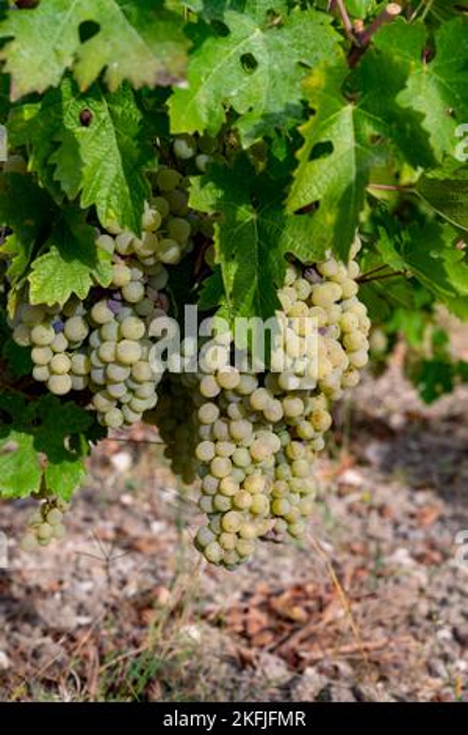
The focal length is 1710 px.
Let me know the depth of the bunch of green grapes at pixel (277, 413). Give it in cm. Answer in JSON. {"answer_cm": 115.0}
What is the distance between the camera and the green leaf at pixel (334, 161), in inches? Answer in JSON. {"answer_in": 39.6}
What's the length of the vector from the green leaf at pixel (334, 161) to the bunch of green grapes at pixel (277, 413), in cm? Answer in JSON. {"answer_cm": 21.1}
